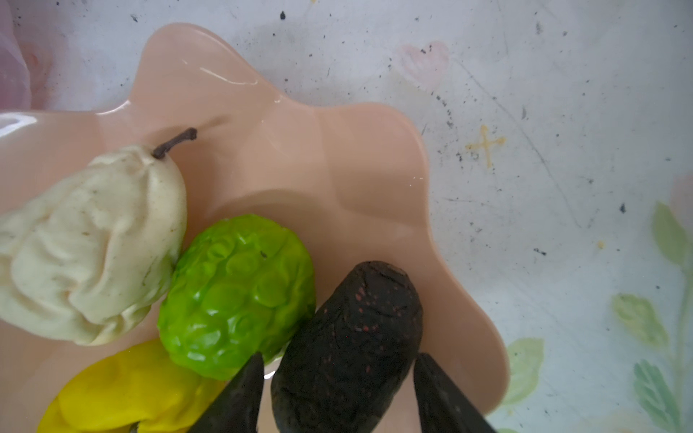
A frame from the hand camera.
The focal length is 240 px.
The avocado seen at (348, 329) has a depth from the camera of 9 cm.
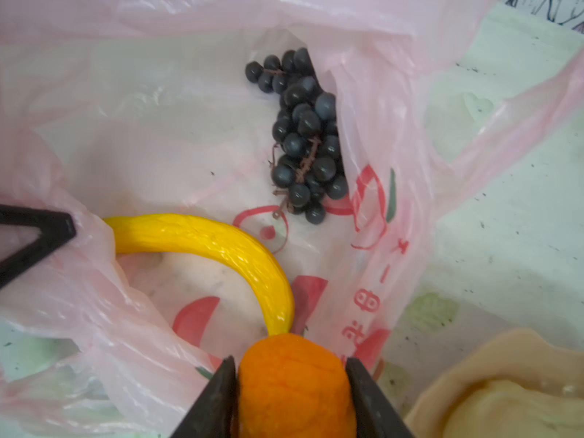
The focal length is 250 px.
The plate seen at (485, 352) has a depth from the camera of 14 cm.
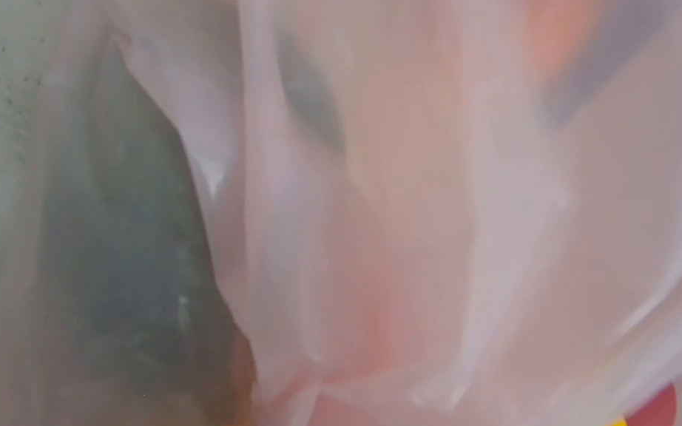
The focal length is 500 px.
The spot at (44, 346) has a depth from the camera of 11 cm.
